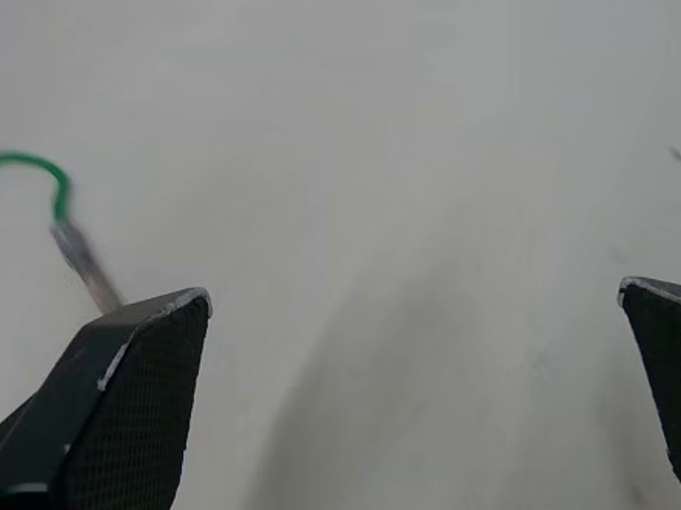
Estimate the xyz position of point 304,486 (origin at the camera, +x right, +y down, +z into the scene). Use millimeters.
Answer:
(-8, 50, 129)

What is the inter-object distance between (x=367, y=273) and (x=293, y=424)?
0.044m

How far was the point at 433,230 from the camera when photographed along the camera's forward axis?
0.167 m

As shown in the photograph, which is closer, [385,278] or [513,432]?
[513,432]

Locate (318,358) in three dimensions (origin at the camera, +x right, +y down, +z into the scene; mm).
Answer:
(-5, 25, 145)

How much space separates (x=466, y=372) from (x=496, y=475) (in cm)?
2.5

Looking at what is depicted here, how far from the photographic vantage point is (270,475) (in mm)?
131

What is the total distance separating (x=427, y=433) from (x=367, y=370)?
0.067 feet

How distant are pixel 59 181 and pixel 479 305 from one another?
0.125m

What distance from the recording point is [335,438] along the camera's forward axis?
0.442 ft

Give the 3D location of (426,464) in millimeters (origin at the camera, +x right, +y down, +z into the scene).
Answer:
(19, 46, 130)

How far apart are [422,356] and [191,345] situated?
0.067 metres

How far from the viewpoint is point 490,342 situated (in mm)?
145

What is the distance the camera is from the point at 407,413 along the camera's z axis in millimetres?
137

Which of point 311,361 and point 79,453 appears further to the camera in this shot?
point 311,361

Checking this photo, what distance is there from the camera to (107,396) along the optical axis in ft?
0.207

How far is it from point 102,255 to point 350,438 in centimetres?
8.2

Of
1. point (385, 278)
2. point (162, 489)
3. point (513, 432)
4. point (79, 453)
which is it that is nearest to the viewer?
point (79, 453)

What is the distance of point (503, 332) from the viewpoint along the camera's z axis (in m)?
0.147

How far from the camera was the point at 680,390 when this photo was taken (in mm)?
84

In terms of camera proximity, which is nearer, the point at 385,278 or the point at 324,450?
the point at 324,450

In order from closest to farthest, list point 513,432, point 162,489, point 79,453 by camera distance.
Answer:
point 79,453 → point 162,489 → point 513,432

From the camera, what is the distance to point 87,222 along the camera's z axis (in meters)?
0.169
